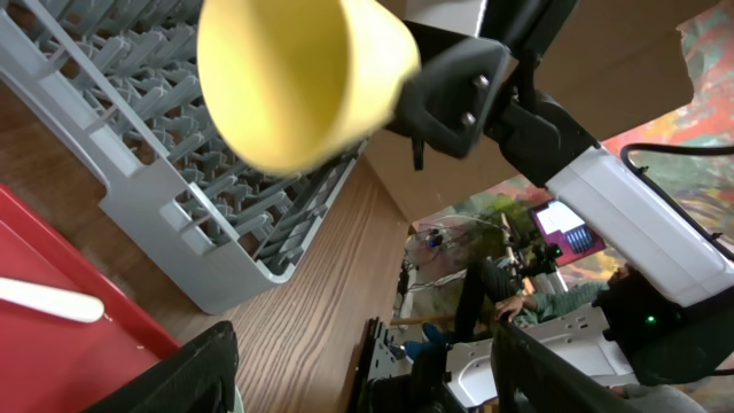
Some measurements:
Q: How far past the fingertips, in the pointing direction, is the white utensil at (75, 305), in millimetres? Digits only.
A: 159
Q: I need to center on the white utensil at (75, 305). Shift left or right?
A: left
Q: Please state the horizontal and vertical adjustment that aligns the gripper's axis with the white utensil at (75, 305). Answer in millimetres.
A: 234 to the left / 128 down
